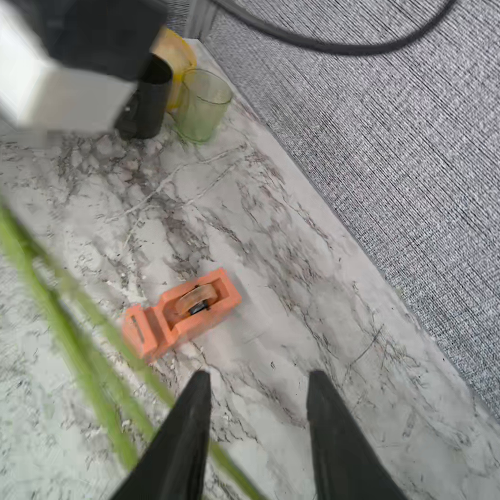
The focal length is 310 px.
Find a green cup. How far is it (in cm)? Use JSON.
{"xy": [204, 95], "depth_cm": 52.6}
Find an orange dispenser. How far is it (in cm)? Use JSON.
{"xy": [192, 307], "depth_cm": 32.4}
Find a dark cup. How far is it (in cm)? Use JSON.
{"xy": [139, 122], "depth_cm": 48.3}
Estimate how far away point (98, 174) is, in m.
0.445
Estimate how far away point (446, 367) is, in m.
0.500
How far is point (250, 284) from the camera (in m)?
0.448
